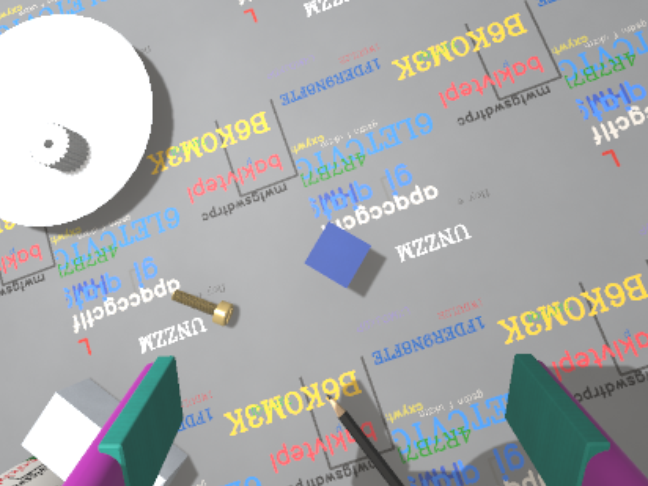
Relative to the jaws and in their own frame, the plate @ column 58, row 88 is 20 centimeters left, 10 centimeters up and 20 centimeters forward.
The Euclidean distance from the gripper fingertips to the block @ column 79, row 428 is 20 centimeters.
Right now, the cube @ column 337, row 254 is 12 centimeters from the gripper tips.
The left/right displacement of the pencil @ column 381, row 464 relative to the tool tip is 3 centimeters right.
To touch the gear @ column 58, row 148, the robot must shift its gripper 18 centimeters left, 5 centimeters up and 16 centimeters forward.
